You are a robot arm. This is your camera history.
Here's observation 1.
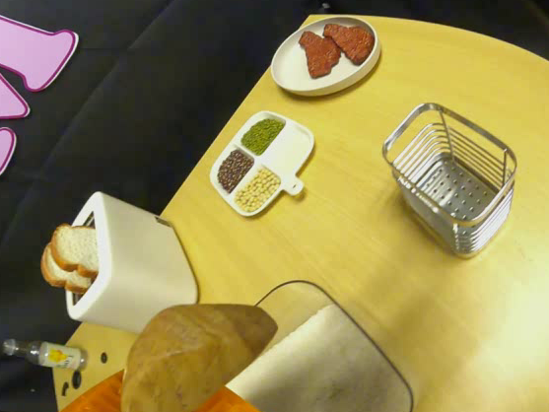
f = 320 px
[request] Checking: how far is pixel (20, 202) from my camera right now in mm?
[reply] 484 mm
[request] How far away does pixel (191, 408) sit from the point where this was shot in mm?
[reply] 75 mm
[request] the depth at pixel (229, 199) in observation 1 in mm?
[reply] 482 mm
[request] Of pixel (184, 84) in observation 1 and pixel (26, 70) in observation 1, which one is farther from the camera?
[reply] pixel (184, 84) in observation 1
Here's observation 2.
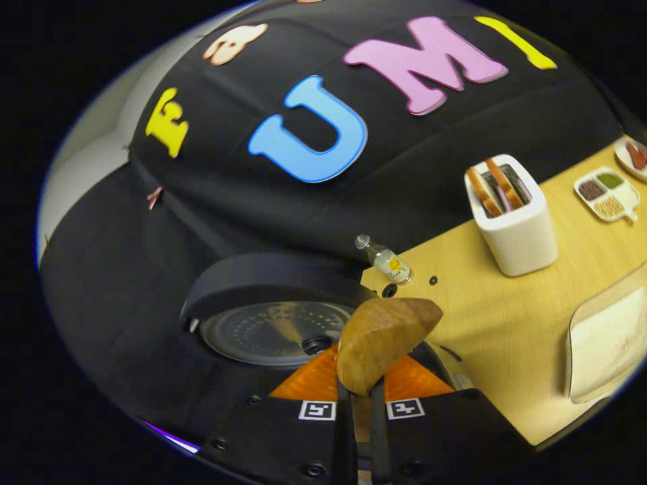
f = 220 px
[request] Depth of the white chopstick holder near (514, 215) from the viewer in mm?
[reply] 220 mm
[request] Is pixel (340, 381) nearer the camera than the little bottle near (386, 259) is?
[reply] yes
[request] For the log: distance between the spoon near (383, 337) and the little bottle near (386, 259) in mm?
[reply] 449 mm
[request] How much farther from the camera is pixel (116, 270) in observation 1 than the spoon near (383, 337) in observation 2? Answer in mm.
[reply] 255 mm
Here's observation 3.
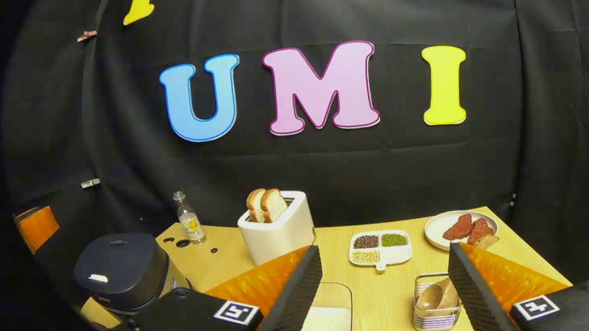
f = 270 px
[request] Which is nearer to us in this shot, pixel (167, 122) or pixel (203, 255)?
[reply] pixel (203, 255)
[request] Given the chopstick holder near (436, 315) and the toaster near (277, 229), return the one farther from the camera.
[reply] the toaster
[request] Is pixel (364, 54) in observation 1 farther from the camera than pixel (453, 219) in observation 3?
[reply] no
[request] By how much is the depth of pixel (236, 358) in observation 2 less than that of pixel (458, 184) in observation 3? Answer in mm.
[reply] 588 mm
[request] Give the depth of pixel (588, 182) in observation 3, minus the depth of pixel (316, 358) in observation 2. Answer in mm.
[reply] 332 mm
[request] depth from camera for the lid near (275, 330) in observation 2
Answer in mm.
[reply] 211 mm
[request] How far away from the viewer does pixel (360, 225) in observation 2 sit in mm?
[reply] 649 mm
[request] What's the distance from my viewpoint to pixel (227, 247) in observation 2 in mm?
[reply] 712 mm
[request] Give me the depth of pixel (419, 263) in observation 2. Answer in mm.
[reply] 569 mm
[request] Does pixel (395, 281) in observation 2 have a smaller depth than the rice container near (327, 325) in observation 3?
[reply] no
